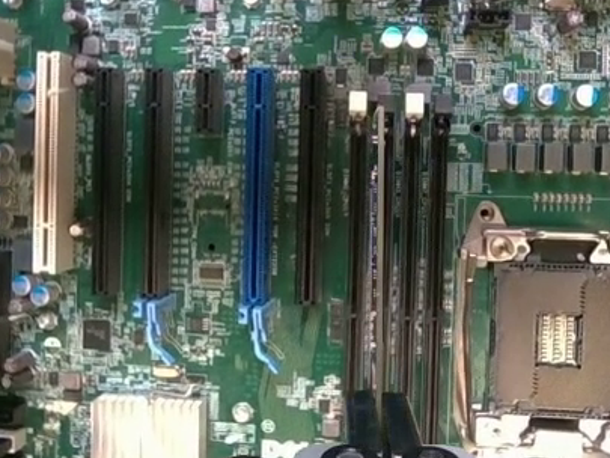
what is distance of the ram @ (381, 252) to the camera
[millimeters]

228

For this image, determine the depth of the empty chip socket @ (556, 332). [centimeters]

22.5

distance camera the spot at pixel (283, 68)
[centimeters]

23.2

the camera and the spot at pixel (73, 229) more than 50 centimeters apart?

nope

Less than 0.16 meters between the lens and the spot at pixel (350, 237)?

nope

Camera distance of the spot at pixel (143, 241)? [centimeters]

23.9

